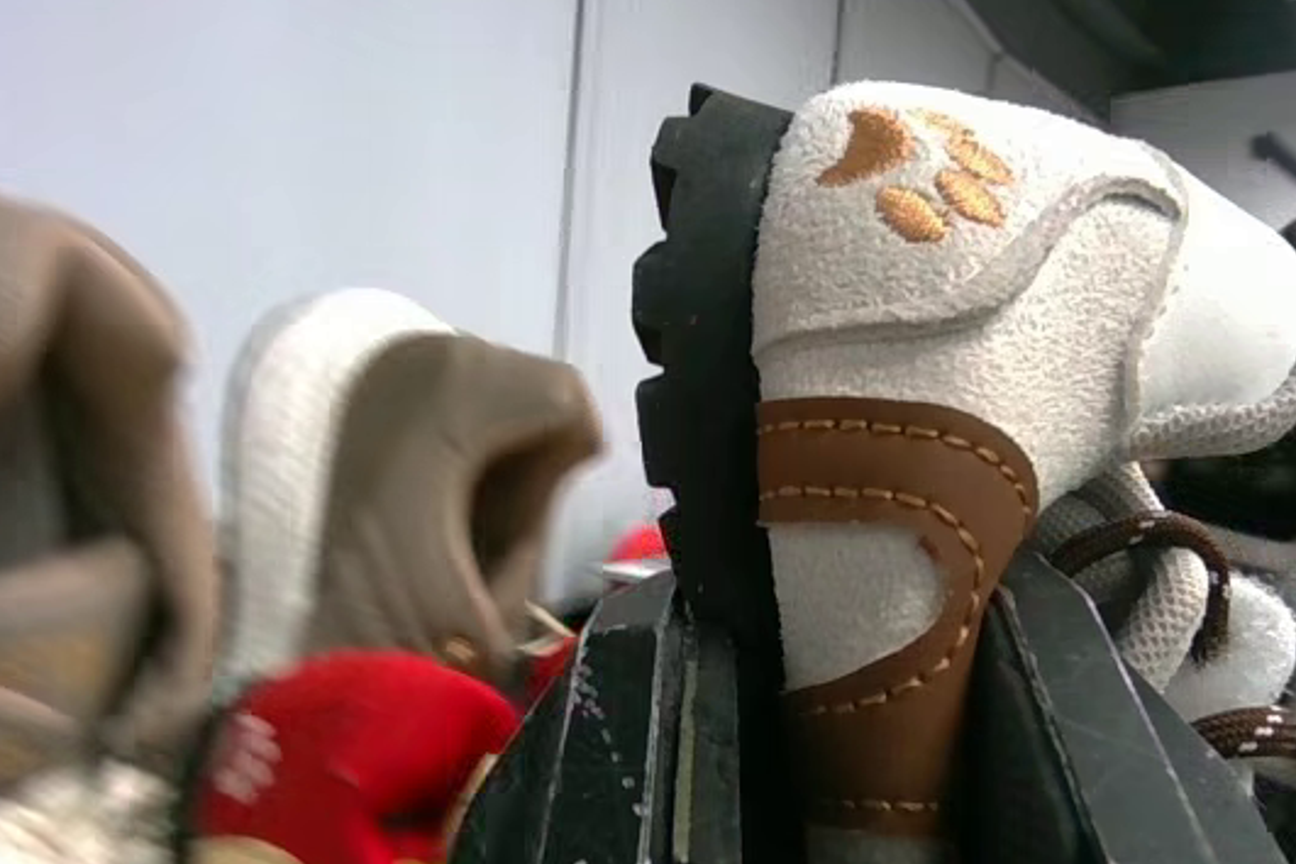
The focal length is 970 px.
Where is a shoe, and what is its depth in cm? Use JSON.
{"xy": [403, 447], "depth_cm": 29.1}
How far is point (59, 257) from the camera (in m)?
0.160
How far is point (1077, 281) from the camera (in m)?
0.075
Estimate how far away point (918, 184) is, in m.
0.073
